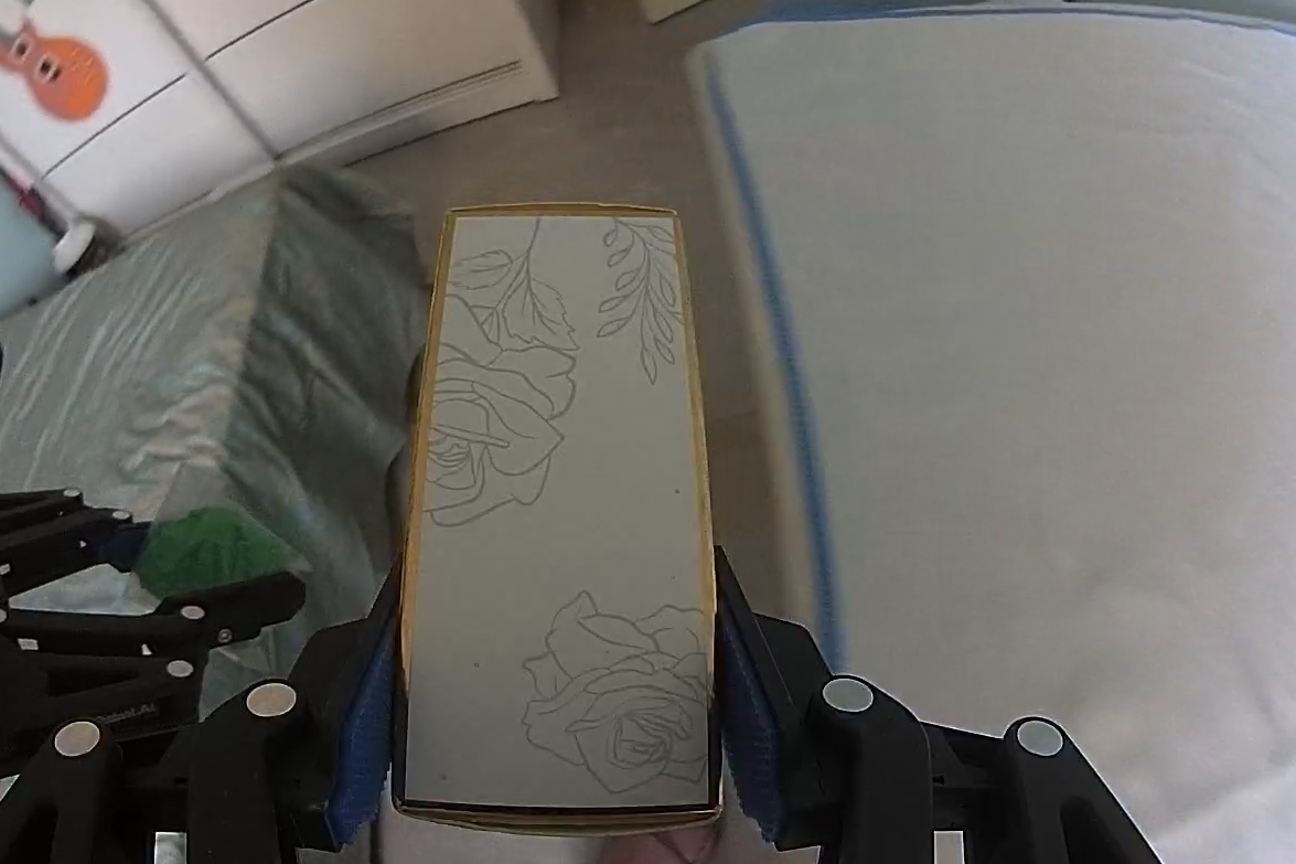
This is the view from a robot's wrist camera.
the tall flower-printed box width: 47 millimetres
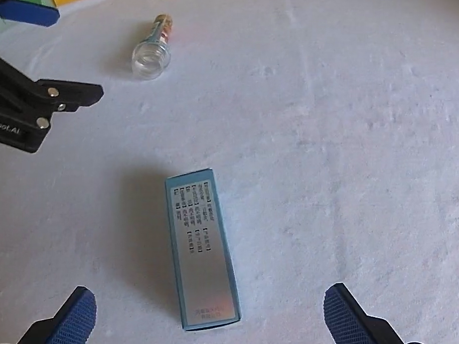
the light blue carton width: 25 millimetres
